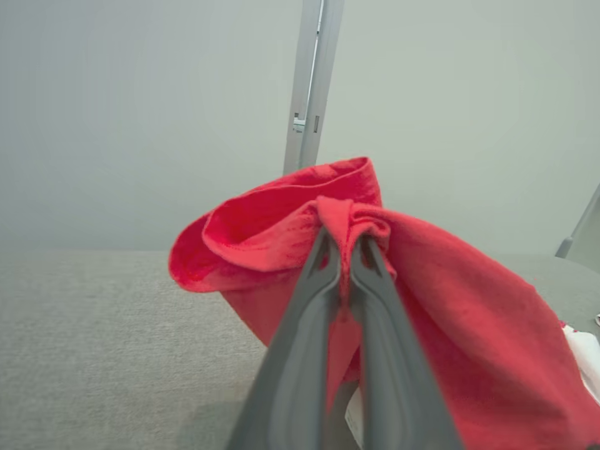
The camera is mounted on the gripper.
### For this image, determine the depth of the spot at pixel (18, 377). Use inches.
The camera is 8.3 inches from the spot at pixel (18, 377).

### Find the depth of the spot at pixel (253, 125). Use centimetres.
It's roughly 59.8 centimetres from the lens.

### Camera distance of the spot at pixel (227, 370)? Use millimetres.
Roughly 231 millimetres from the viewpoint.

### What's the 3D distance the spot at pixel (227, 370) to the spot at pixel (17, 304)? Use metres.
That's roughly 0.188 metres.

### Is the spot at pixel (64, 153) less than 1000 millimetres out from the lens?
yes

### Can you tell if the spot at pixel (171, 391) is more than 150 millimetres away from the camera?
yes

